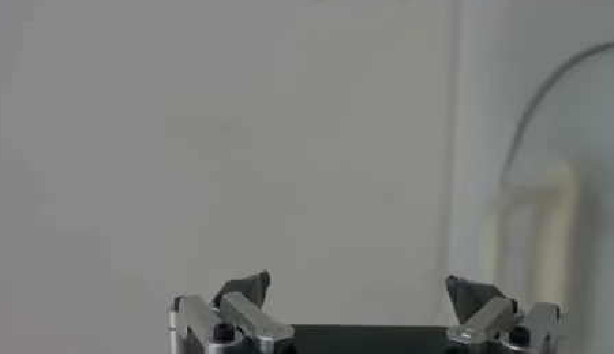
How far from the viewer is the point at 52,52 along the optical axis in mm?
599

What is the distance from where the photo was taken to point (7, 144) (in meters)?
0.611

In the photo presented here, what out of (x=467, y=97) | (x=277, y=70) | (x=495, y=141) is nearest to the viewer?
(x=495, y=141)

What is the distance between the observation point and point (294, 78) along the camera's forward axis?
0.596 meters

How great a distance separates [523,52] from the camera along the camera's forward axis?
36.9 centimetres

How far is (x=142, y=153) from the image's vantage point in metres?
0.619

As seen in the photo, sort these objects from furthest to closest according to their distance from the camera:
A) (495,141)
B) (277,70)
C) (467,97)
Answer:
(277,70)
(467,97)
(495,141)

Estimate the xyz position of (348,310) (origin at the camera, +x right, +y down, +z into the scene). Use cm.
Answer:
(5.9, 18.7, 62.9)

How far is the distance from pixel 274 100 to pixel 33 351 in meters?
0.485

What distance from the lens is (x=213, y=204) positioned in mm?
622

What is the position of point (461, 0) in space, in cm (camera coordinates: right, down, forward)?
(18.9, -21.4, 52.9)

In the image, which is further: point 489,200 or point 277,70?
point 277,70

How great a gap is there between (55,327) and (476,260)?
0.572 metres

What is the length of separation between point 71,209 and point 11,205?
7.3 cm

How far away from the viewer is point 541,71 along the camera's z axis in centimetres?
33.8

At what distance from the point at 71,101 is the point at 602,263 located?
0.617 meters

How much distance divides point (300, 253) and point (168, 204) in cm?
19.2

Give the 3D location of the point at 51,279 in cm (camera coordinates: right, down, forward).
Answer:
(-34.7, 13.9, 63.7)

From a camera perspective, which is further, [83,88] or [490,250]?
[83,88]

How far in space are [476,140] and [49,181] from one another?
54.7 centimetres

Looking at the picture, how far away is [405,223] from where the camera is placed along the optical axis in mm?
609

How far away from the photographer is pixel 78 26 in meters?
0.596
